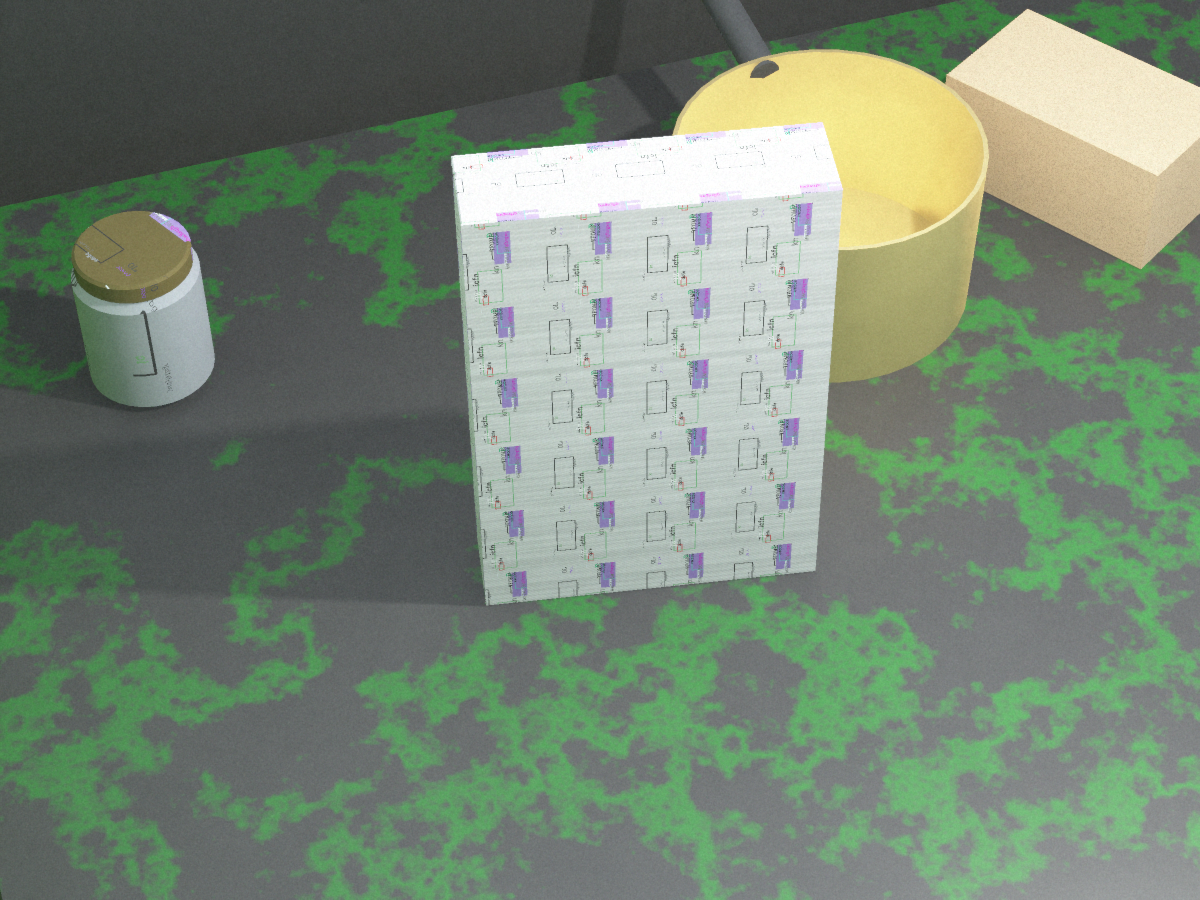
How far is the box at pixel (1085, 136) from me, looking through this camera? 1.69 meters
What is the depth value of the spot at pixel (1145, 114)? 1.71 meters
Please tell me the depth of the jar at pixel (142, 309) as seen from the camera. 1.58 meters
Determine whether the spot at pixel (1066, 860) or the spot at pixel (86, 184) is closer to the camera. the spot at pixel (1066, 860)
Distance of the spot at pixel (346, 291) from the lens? 1.72 meters
